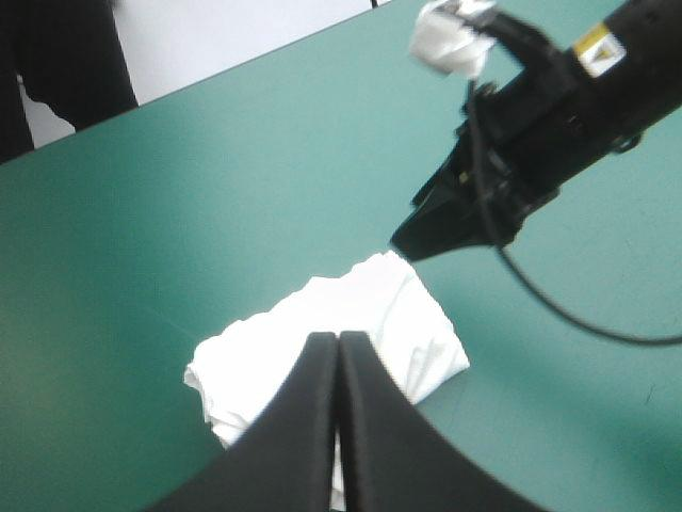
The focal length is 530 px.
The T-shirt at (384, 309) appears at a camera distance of 45.7 centimetres.
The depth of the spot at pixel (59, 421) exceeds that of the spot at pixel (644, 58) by 19.6 centimetres.
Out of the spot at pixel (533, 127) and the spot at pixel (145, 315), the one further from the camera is the spot at pixel (145, 315).
